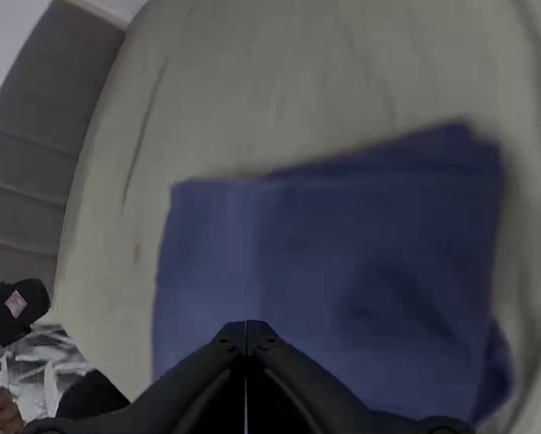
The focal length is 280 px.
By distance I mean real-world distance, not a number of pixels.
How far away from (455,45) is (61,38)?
1158mm

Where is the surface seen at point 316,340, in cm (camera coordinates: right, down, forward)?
(2.7, 7.0, 15.1)

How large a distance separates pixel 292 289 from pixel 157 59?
494mm

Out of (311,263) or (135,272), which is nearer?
(311,263)

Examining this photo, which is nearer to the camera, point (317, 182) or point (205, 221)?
point (317, 182)

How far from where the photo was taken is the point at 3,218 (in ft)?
1.868

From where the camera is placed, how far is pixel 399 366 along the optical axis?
11.7 centimetres

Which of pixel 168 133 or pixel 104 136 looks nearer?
pixel 168 133

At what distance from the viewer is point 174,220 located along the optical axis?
10.60 inches

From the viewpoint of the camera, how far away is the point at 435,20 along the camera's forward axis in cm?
13.5

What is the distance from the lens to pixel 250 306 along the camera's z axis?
0.185m

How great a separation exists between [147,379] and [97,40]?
44.67 inches

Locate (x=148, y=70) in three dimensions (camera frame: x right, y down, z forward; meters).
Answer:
(-0.229, -0.282, 0.464)

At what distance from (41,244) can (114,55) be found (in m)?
0.742

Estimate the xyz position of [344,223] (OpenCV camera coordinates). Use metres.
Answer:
(0.041, 0.004, 0.154)

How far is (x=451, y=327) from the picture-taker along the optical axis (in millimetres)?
105

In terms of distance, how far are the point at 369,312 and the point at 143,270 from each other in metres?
0.252

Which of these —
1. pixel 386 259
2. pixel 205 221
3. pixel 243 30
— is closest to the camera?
pixel 386 259

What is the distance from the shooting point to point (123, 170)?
411mm

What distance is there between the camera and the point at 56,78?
69.3 cm

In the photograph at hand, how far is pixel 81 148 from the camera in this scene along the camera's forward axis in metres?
0.770

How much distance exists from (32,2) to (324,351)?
155.0cm

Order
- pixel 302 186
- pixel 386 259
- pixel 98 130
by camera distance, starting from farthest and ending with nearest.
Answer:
1. pixel 98 130
2. pixel 302 186
3. pixel 386 259
